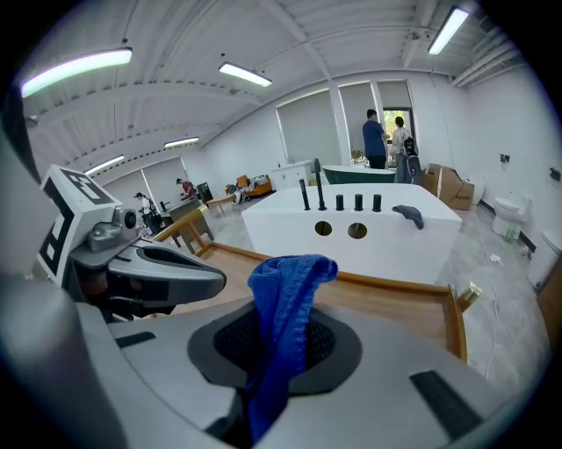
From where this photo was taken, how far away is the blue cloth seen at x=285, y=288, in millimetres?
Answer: 79 mm
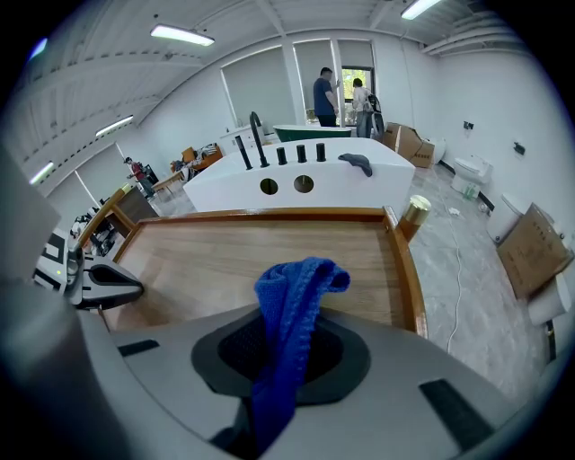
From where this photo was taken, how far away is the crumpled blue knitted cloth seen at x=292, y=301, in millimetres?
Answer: 75 mm
